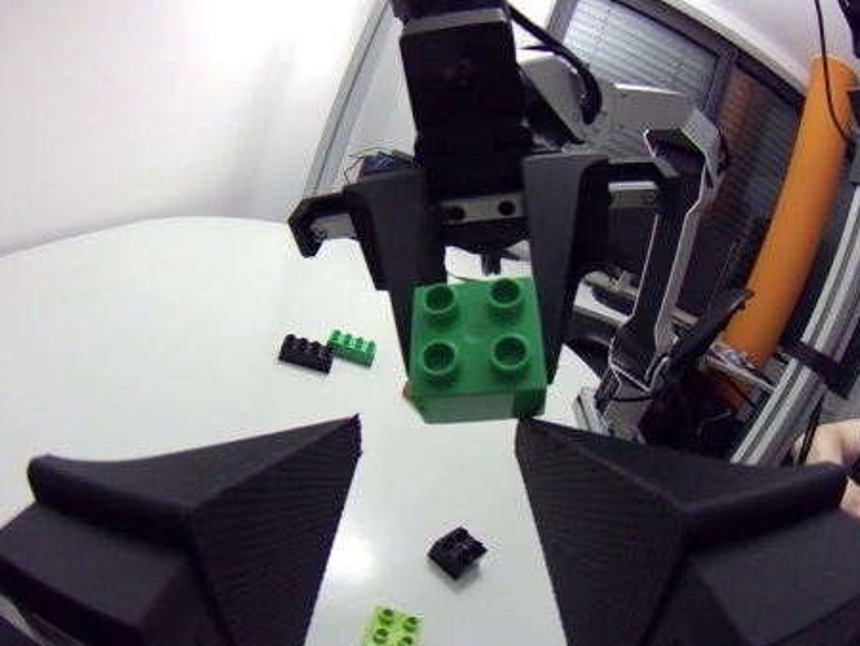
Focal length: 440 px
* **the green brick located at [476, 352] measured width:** 3.0cm
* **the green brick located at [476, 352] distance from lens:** 9.9cm
